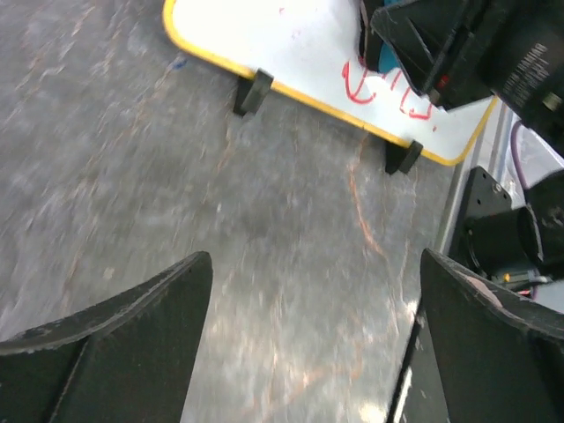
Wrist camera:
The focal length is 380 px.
Measured along the approach axis, the fingertips are short of the whiteboard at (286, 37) by 19.7 cm.
In this image, the whiteboard sits on the gripper's left.
